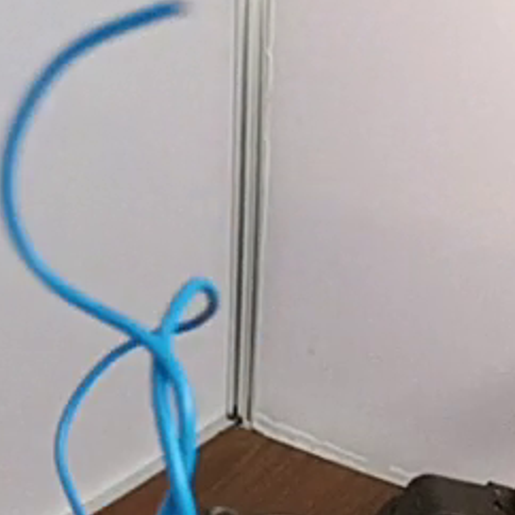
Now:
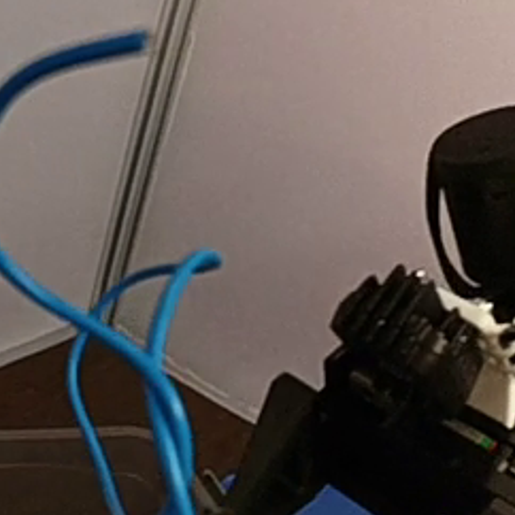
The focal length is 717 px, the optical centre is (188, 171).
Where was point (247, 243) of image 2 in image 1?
[358, 318]
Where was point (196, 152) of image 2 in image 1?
[294, 244]
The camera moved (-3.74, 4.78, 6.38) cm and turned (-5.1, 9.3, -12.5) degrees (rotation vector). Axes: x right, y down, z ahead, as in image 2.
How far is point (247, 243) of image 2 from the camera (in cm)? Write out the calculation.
In image 1: (358, 318)
Lens distortion: too large to triangulate
Depth ≈ 85.3 cm
